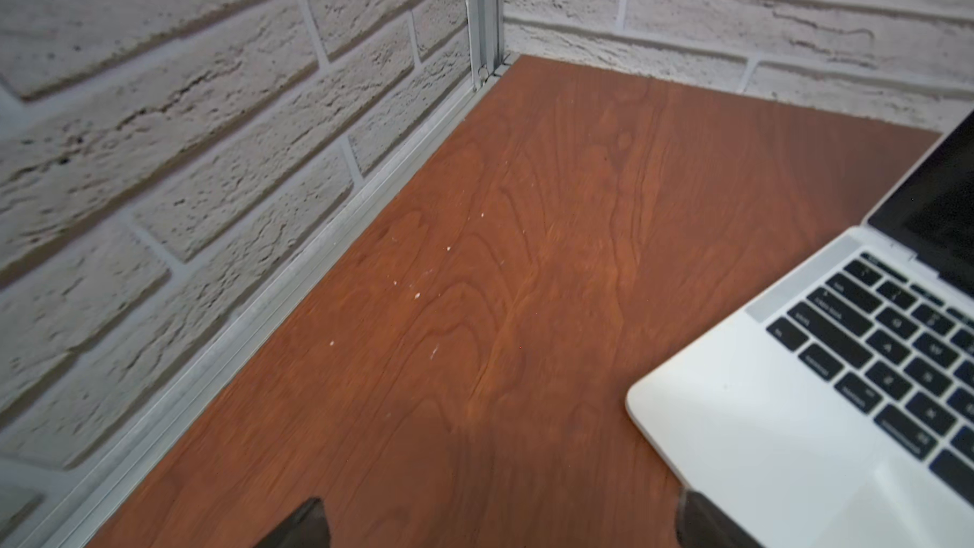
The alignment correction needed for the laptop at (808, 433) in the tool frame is 14.2 cm right and 4.1 cm down.
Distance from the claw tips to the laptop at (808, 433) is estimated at 16.1 cm.
